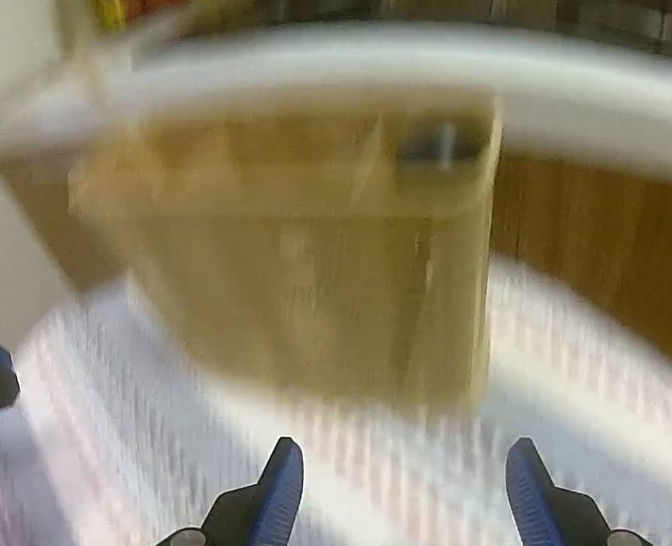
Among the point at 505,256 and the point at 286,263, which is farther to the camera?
the point at 505,256

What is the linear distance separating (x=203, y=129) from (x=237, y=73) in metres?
0.168

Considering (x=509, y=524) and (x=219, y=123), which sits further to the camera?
(x=219, y=123)

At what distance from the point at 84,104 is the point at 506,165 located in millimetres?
457

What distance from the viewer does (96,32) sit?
2.202 feet

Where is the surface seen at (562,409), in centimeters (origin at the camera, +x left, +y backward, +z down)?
(-12.1, -22.6, 7.2)

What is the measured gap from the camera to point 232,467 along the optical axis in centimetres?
24.8

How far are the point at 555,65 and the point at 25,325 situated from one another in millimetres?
930

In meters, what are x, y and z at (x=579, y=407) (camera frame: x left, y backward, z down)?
(-0.131, -0.223, 0.071)

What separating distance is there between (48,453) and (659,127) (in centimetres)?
49.1

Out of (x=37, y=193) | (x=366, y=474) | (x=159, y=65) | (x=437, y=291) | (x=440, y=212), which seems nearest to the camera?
(x=440, y=212)

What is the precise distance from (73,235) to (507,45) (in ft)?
2.281

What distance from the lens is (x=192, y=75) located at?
40.2cm

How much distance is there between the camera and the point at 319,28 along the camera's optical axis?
439 mm

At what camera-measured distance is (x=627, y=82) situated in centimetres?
27.7

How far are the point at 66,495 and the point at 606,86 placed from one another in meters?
0.459

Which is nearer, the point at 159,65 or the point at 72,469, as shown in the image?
the point at 72,469

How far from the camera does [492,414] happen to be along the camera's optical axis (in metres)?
0.235

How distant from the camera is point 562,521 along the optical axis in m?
0.073

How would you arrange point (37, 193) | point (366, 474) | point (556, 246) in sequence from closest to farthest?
point (366, 474)
point (556, 246)
point (37, 193)

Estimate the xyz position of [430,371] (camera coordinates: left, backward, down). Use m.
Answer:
(-0.045, -0.220, 0.047)

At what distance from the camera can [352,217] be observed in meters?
0.157

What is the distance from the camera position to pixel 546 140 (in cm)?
31.1
